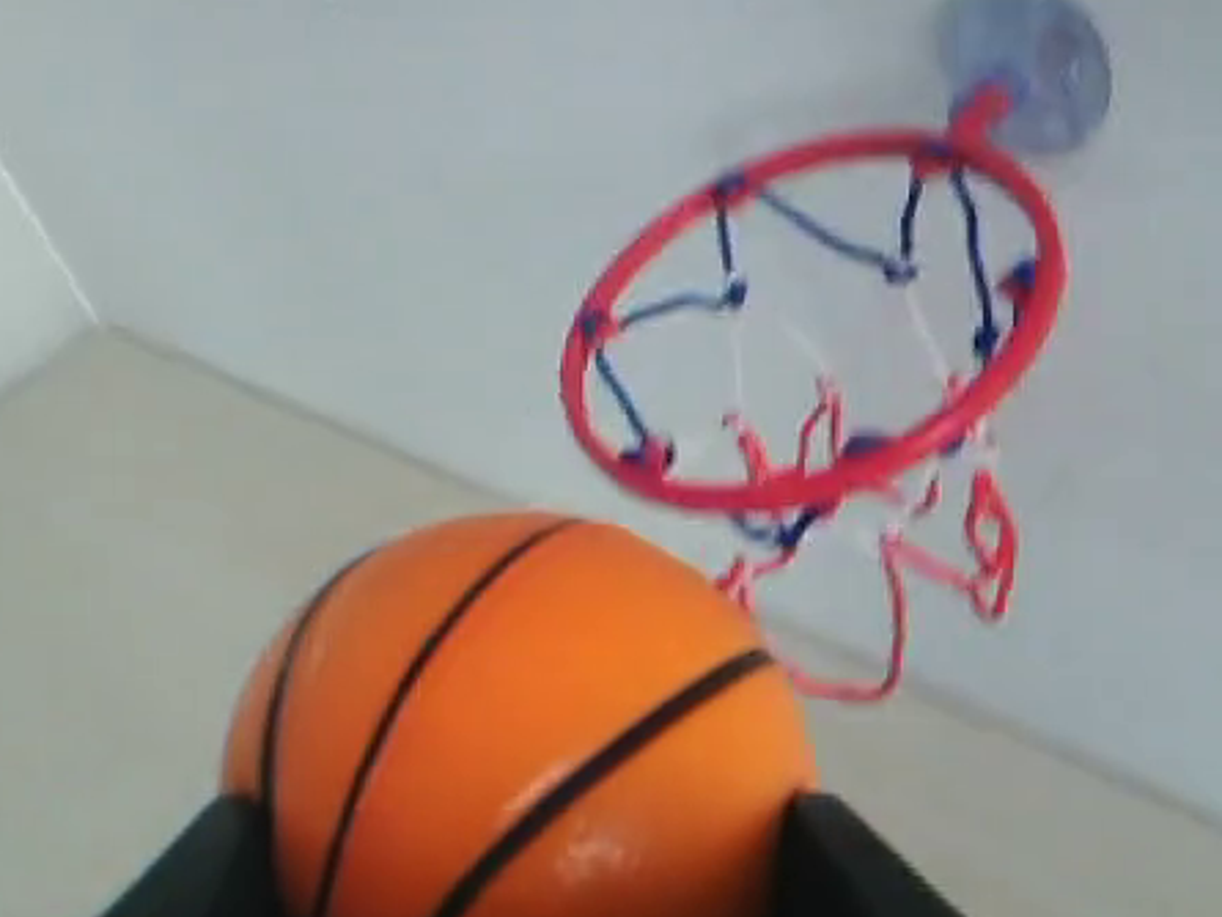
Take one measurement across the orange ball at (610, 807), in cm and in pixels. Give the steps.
Physical span: about 4.7 cm
Edge pixels: (278, 891), (811, 758)
Span in the image = sqrt((811 - 278)^2 + (891 - 758)^2) = 549 px
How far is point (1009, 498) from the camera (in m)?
0.381
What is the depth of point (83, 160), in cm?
75.0
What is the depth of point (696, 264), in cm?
39.0
